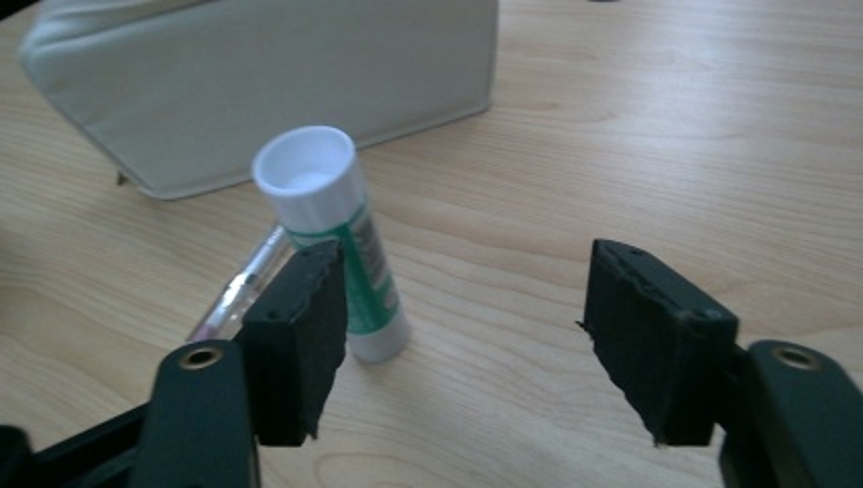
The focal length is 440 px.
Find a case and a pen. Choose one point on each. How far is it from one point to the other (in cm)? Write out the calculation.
Case: at (255, 82), depth ≈ 20.4 cm
Pen: at (239, 289), depth ≈ 19.9 cm
Gap in the image plane ≈ 9.6 cm
Depth gap = 20.4 - 19.9 = 0.5 cm
Total distance = √(gap in the image plane² + depth gap²) = √(9.6² + 0.5²) = 9.6 cm
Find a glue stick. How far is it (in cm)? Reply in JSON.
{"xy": [363, 267], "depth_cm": 13.5}
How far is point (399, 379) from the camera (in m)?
0.17
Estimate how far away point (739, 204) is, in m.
0.20
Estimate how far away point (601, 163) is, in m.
0.23
